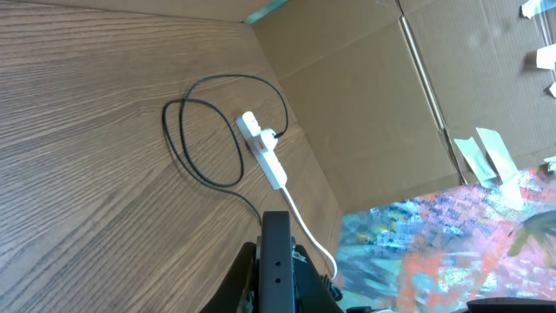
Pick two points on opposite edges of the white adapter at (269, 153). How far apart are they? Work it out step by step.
Real size ≈ 20.3 cm
Edges: (246, 112), (285, 182)
Apparent size = √((285 − 246)² + (182 − 112)²) = 80 px
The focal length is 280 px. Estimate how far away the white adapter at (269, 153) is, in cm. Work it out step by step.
Depth = focal length × real size / apparent size = 280 × 20.3 / 80 = 71.0 cm
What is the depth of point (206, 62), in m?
0.653
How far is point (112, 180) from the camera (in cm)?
36.5
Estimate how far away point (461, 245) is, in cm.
104.8
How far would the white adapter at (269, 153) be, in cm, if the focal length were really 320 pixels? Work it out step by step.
Depth = focal length × real size / apparent size = 320 × 20.3 / 80 = 81.2 cm
